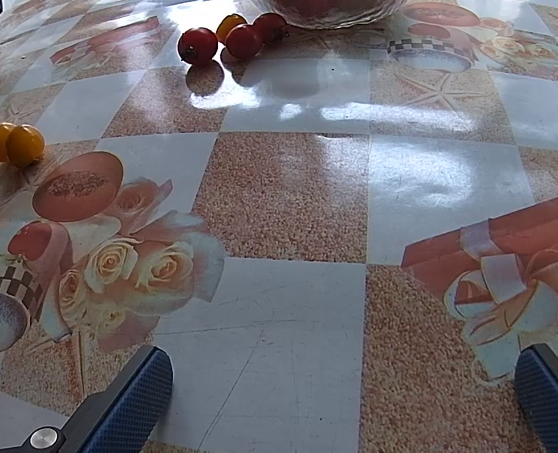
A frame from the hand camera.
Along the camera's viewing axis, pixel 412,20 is 231 millimetres out.
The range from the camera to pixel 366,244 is 135 millimetres.
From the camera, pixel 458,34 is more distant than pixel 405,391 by 113 millimetres.
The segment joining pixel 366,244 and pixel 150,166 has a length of 100 millimetres.
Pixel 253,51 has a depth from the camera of 211 millimetres.
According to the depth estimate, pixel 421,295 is 121 millimetres from the camera.
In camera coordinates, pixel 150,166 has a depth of 173 millimetres.
